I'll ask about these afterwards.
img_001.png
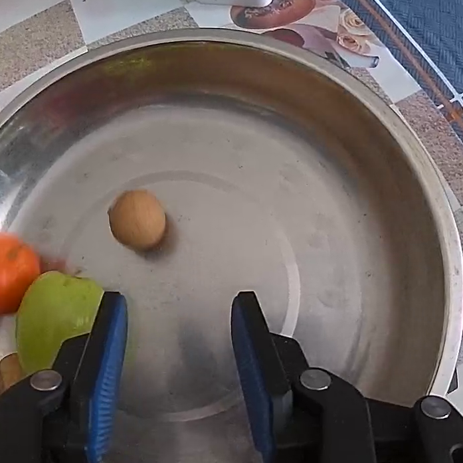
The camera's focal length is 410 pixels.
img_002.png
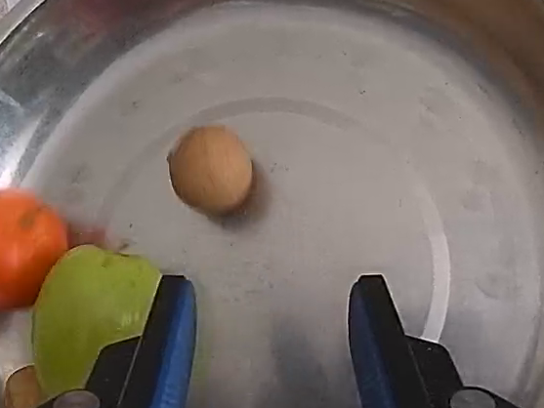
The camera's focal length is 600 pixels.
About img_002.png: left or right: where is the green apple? left
